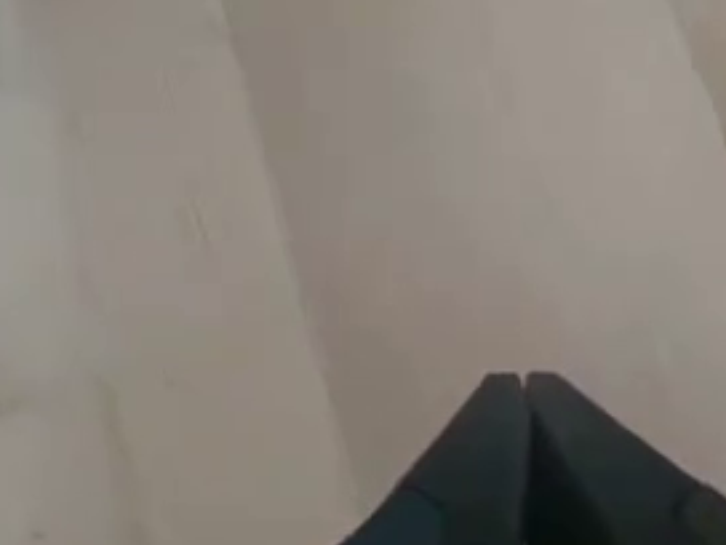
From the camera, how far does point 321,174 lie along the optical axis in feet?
0.624

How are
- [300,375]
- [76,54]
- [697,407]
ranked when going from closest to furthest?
[697,407] < [300,375] < [76,54]

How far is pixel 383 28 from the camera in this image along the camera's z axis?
19.3 cm

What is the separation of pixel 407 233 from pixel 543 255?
0.094 ft

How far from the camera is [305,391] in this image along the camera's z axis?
0.182 meters

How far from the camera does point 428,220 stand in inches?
7.15

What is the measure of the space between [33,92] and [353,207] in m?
0.086

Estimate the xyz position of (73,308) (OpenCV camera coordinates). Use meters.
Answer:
(-0.064, 0.008, 0.200)

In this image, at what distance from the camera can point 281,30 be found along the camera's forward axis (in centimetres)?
19.9

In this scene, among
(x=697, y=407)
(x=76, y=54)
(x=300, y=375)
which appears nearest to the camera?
(x=697, y=407)

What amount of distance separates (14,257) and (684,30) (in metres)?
0.157

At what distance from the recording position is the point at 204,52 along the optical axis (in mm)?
204

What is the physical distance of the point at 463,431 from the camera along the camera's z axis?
89 millimetres

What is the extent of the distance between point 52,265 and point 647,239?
0.132 meters

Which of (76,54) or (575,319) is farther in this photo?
(76,54)

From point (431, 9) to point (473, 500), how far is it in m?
0.141

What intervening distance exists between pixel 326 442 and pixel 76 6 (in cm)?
12.2

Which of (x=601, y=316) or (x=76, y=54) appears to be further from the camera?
(x=76, y=54)

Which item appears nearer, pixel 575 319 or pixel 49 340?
pixel 575 319

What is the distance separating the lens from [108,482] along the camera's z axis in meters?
0.190

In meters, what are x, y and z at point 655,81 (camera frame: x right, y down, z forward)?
(0.060, -0.039, 0.174)

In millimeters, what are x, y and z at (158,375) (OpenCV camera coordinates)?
(-44, 22, 192)

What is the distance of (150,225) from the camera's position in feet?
0.653
